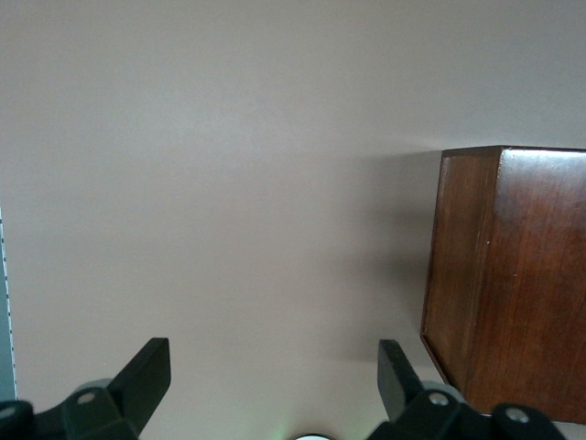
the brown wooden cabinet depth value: 43 cm.
